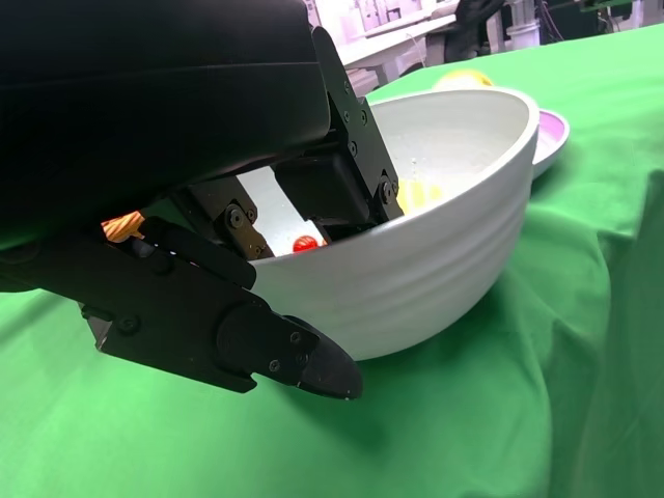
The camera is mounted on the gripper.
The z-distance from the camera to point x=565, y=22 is 84.0 inches.
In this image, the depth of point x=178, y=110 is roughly 2.4 inches.
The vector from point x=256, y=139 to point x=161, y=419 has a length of 8.0 inches.
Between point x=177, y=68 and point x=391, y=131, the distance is 8.6 inches.
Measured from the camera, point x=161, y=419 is 8.6 inches away.
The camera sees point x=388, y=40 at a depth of 47.3 inches.
